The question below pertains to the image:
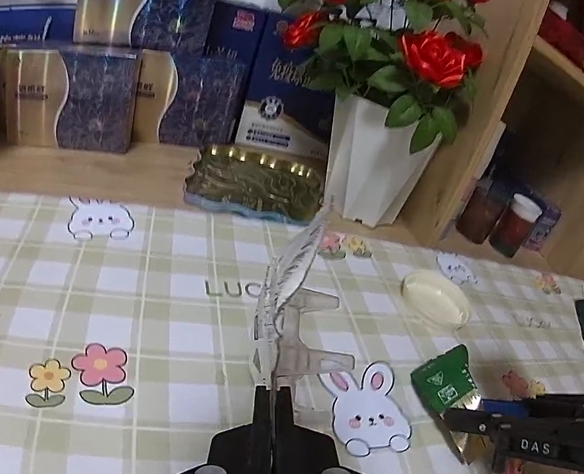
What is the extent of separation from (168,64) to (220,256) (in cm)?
36.5

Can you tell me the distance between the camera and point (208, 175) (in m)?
0.603

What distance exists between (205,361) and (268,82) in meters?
0.546

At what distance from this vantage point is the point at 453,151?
0.577 metres

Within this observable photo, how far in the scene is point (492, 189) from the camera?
3.049ft

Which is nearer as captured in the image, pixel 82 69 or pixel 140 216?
pixel 140 216

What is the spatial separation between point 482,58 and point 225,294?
0.499 m

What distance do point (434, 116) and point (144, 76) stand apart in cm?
43.8

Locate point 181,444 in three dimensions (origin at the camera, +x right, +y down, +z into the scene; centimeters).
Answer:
(-7.1, 13.2, 22.8)

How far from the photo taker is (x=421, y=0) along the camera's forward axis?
39.3cm

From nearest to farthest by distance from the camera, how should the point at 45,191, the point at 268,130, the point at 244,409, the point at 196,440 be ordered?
the point at 196,440 < the point at 244,409 < the point at 45,191 < the point at 268,130

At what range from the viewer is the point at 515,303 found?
530mm

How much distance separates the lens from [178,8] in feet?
1.728

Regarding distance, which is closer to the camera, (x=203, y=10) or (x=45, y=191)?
(x=45, y=191)

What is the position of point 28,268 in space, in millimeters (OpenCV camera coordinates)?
(-236, 22, 308)

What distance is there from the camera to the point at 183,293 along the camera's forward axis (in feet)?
1.136

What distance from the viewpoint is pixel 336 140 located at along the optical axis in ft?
1.941

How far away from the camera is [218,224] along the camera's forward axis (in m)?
0.452

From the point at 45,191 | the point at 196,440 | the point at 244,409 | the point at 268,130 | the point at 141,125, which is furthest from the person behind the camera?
the point at 268,130

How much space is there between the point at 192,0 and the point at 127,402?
551 mm

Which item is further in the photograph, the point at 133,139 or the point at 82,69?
the point at 133,139

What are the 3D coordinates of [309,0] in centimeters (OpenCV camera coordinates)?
(3.1, -37.1, 55.6)

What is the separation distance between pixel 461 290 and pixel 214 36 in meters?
0.552
